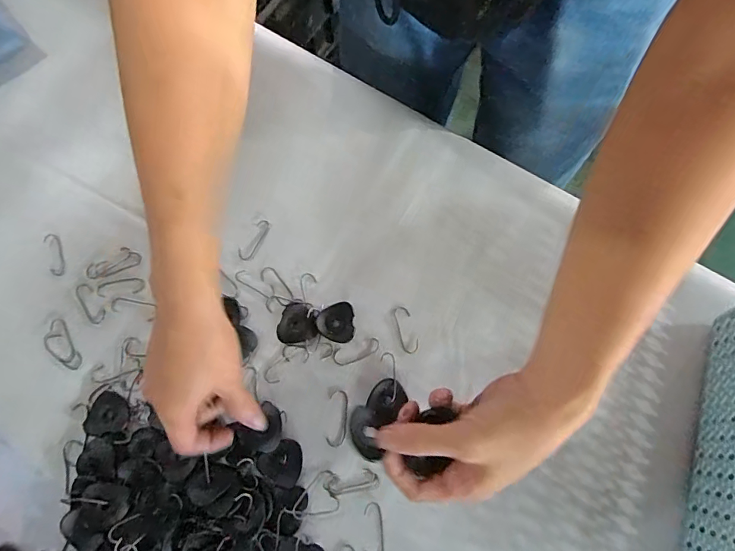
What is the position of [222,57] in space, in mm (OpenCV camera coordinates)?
(-83, -125, 261)

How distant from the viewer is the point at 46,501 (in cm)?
36.5

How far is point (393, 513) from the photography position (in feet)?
1.18

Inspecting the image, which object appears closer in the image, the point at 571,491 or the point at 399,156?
the point at 571,491

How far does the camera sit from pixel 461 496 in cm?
28.4

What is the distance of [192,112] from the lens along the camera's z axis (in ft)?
0.84

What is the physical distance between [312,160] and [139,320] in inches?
8.64

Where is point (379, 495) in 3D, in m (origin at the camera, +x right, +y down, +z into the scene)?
(0.010, 0.177, 0.363)

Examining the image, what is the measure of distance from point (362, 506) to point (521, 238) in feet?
0.90

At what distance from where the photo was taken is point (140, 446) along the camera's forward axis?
0.37 meters

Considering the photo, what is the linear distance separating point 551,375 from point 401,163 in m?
0.26

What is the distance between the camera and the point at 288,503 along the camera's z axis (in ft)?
1.18

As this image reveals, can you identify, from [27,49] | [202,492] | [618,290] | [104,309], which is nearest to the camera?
[618,290]

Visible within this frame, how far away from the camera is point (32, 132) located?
0.46m

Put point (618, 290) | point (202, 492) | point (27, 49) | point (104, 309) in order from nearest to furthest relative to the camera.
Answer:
point (618, 290) → point (202, 492) → point (104, 309) → point (27, 49)

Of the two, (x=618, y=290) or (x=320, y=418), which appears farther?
(x=320, y=418)

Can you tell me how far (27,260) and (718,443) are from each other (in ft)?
1.98

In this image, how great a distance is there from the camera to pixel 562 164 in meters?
0.52

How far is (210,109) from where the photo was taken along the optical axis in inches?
10.37

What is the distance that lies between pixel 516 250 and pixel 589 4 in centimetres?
20.8

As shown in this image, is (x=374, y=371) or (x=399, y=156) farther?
(x=399, y=156)

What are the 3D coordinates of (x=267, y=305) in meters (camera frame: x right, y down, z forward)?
(-0.090, 0.027, 0.408)
